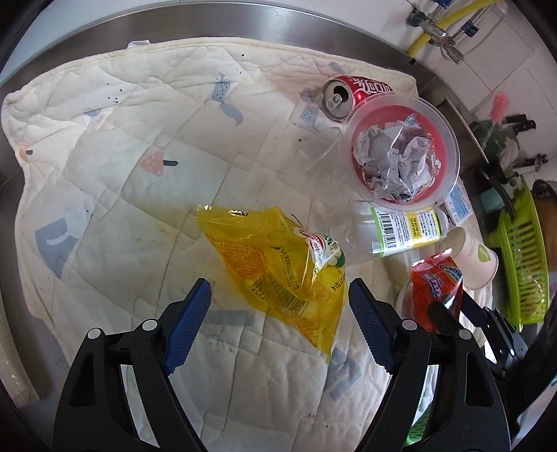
pixel 378,172 camera distance = 0.13 metres.
depth to pixel 161,129 = 0.17 metres.
camera depth of pixel 127,192 = 0.14 metres.
nearer of pixel 199,361 and pixel 192,144 = Pixel 199,361.
pixel 414,156 camera range = 0.13 metres.
pixel 236,287 z distance from camera = 0.15 metres.
